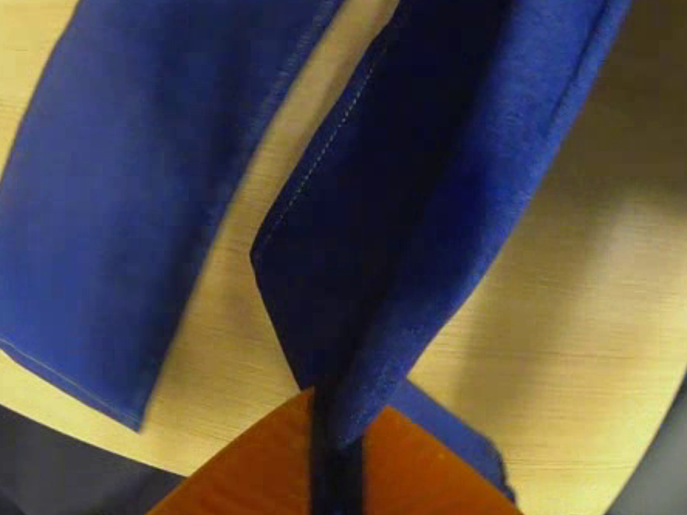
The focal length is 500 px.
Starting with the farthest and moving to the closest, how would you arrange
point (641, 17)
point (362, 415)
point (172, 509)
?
point (641, 17)
point (362, 415)
point (172, 509)

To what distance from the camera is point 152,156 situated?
0.204 m

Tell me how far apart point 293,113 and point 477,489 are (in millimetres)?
169

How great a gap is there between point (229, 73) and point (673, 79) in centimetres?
20.4

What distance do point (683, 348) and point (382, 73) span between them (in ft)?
0.687

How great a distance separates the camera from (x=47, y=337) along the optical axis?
0.745 feet

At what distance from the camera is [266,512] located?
0.273 feet

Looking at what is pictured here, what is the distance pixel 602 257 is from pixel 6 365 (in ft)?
1.073

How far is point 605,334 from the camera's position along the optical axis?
0.676ft

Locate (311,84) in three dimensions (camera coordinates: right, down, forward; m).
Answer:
(-0.013, -0.081, 0.192)

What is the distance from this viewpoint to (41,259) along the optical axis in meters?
0.219

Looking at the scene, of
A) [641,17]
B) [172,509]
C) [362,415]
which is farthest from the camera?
[641,17]

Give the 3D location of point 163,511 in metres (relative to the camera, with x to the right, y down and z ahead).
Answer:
(-0.035, 0.059, 0.082)

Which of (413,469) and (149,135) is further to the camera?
(149,135)

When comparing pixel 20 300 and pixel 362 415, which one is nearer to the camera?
pixel 362 415

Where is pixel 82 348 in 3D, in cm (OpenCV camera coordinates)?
(-13.2, 5.7, 22.6)

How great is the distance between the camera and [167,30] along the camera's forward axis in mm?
191

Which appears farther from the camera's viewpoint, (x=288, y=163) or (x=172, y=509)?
(x=288, y=163)

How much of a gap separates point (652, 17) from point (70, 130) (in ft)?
0.939

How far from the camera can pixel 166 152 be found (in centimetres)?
20.3

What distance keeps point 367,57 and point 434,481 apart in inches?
6.72

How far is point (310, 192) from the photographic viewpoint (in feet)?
0.630

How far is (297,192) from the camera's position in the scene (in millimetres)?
195
